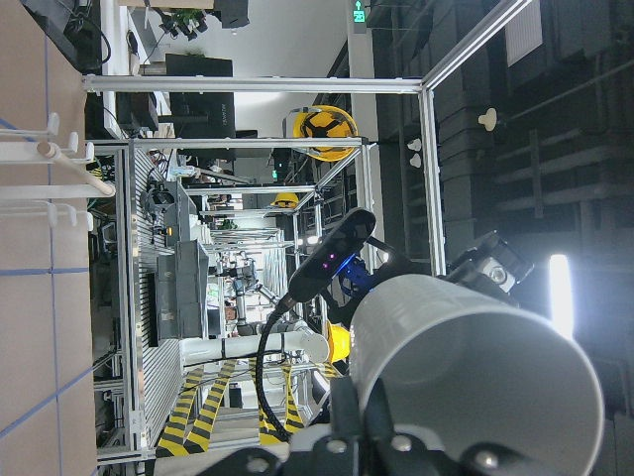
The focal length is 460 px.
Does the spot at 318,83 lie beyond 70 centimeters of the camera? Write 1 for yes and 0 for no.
1
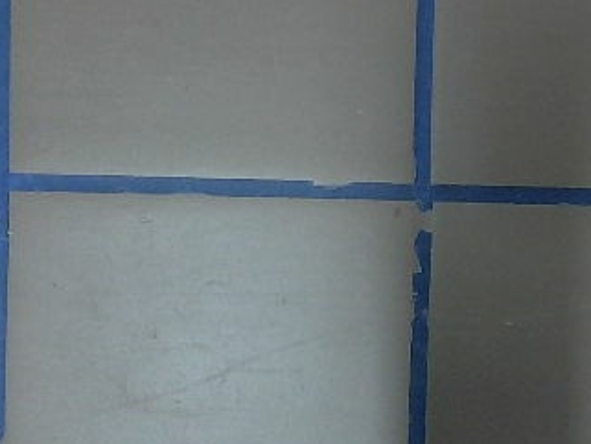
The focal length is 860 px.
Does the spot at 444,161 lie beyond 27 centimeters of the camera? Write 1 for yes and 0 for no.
1
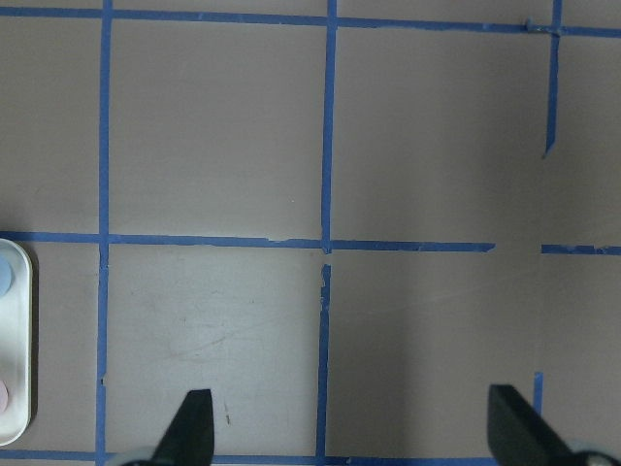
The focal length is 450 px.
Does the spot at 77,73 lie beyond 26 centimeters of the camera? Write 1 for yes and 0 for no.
1
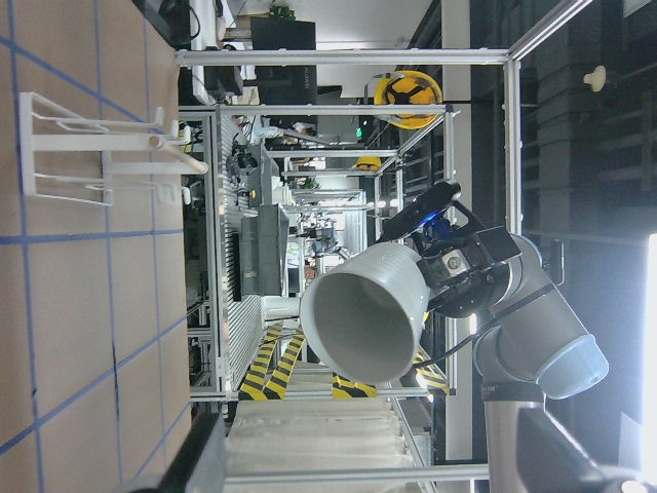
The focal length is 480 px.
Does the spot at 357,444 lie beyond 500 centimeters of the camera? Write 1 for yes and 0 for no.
0
